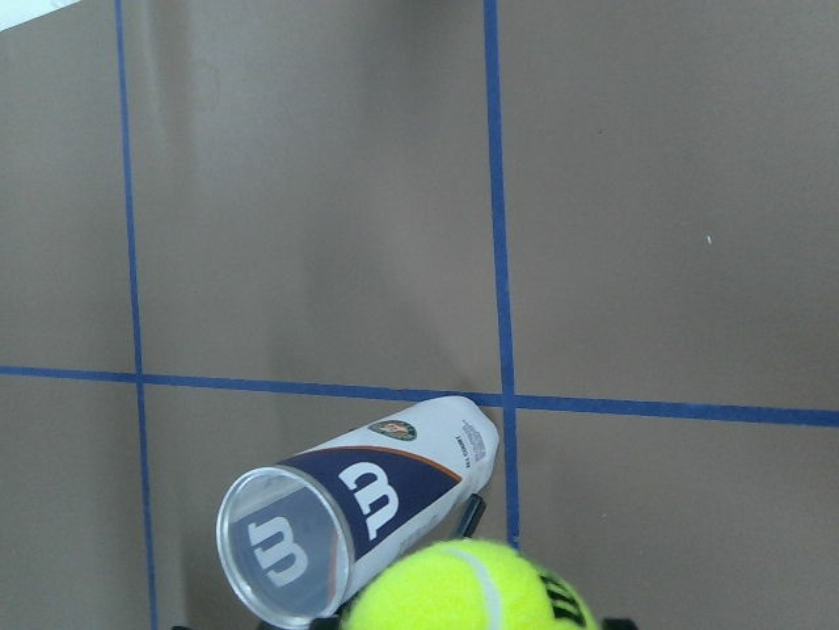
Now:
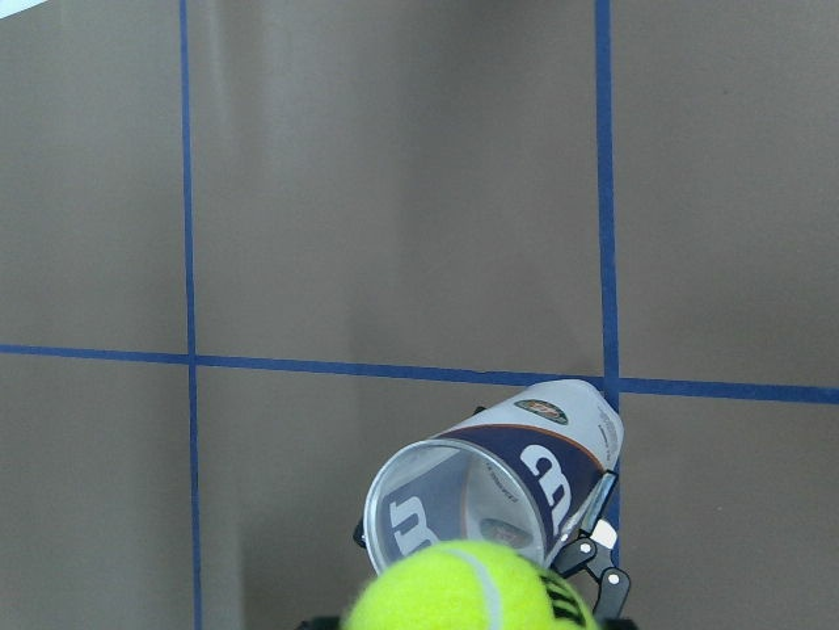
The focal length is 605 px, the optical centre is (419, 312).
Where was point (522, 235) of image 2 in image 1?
[427, 261]
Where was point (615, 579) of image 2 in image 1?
hidden
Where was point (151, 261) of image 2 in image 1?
[99, 284]
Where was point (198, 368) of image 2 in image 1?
[145, 386]
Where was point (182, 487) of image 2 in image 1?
[134, 499]
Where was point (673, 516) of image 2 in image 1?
[564, 523]
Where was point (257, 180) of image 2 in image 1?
[192, 207]
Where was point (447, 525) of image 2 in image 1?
[322, 542]
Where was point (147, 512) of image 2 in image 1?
[104, 522]
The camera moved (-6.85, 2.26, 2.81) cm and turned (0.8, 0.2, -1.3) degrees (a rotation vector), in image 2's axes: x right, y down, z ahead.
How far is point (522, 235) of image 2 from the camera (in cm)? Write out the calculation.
In image 1: (427, 261)
Lens distortion: small
Corrected for the turn = (427, 261) rotated by (-0.8, -0.2, 1.3) degrees = (426, 270)
Disparity in x = 426 − 522 = -96 px
Pixels from centre = 426 − 419 = 7 px
Depth = (focal length × move right − pixels from centre × move ahead) / disparity = (605 × (-6.85) − 7 × 2.81) / (-96) = (-4144.25 − 19.67) / (-96) = -4163.92 / (-96) = 43.4 cm
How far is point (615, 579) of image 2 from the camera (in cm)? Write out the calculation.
In image 1: hidden, so can't triangulate
Estimated depth ≈ 32.9 cm
